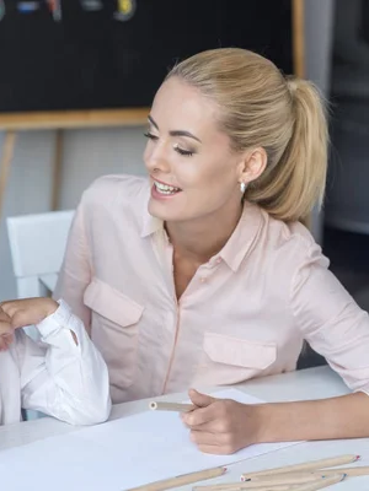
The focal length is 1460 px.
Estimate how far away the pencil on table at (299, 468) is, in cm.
170.3
